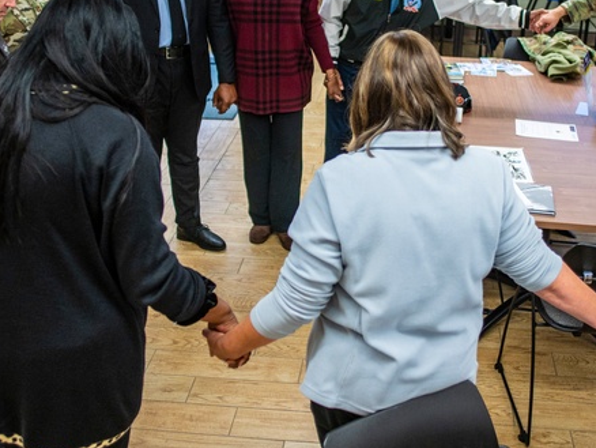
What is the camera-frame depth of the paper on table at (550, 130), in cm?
333.4
